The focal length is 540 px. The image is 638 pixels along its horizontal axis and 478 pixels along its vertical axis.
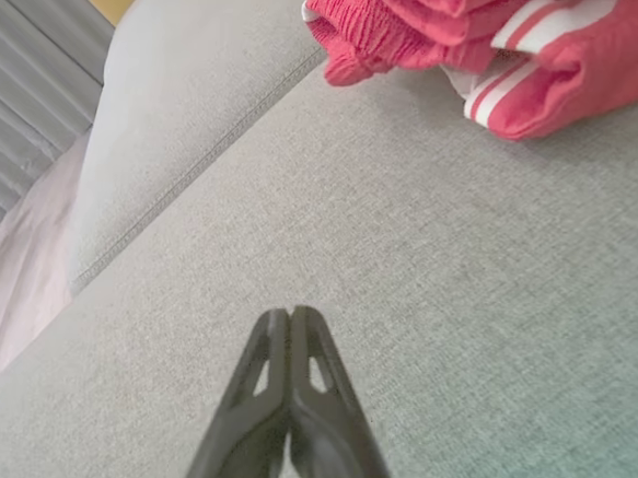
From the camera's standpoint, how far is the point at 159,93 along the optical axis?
75.2 centimetres

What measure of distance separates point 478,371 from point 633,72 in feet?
0.342

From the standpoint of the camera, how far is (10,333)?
72.40 inches

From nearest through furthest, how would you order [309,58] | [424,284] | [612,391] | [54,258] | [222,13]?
[612,391] < [424,284] < [309,58] < [222,13] < [54,258]

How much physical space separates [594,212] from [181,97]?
59.4 centimetres

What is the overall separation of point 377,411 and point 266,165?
0.655ft

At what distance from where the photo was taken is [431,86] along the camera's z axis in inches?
10.58

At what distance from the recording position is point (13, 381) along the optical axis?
0.377 meters

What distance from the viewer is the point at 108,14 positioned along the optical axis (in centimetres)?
263.2

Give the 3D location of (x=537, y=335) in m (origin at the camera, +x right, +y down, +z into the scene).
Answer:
(0.062, 0.028, 0.155)

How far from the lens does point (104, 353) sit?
0.299m

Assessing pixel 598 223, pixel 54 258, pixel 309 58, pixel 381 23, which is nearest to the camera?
pixel 598 223

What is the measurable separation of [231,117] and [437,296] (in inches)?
17.91

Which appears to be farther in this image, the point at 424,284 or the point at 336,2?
the point at 336,2

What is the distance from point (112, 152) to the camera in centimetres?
75.0

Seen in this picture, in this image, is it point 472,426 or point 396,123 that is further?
point 396,123

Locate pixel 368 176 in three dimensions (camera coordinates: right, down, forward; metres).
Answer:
(0.022, -0.028, 0.251)

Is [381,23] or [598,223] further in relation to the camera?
[381,23]

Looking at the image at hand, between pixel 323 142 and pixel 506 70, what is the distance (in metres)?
0.120

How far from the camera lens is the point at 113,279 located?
14.98 inches

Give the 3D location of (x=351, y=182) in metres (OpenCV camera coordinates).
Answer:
(0.015, -0.026, 0.255)

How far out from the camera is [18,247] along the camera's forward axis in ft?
8.833

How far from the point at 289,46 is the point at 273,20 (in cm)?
8.0
